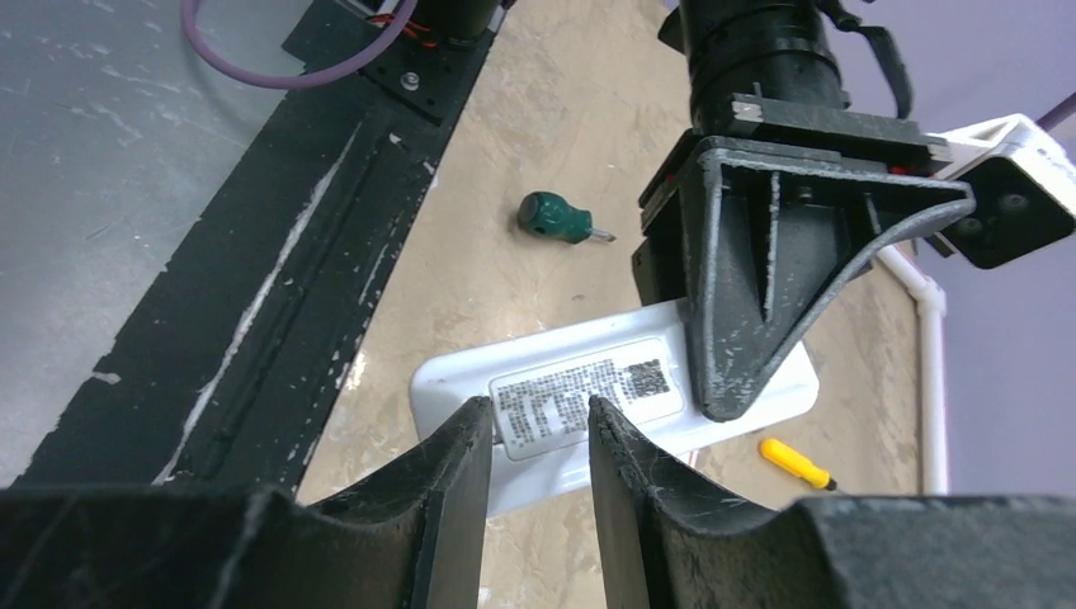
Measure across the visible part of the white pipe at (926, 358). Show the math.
Actual span ~ 28.2 cm
Edges: (907, 258), (948, 470)
Span in the image = sqrt((948 - 907)**2 + (470 - 258)**2) = 216 px
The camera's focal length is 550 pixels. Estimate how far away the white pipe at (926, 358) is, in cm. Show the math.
Depth = focal length * actual span / span in the image = 550 * 28.2 / 216 = 71.8 cm
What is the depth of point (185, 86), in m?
0.325
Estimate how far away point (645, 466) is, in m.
0.092
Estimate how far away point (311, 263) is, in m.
0.335
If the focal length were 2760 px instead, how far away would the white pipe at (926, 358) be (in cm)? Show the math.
Depth = focal length * actual span / span in the image = 2760 * 28.2 / 216 = 360.3 cm
